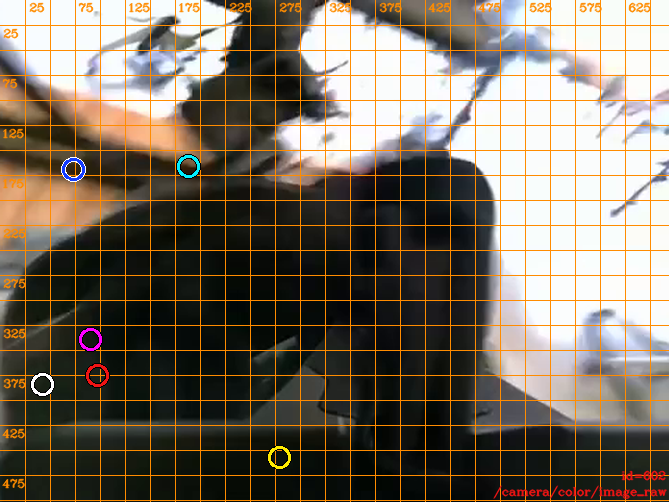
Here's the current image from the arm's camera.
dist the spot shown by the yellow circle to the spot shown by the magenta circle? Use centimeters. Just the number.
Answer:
14.0
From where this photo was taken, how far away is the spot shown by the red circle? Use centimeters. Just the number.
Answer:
15.1
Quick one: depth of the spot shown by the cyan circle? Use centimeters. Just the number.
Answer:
64.1
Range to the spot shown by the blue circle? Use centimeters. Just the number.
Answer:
57.0
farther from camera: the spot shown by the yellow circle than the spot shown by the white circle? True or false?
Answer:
False
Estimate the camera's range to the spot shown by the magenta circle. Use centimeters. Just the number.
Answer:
15.1
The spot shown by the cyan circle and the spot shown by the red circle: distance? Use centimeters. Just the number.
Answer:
53.2
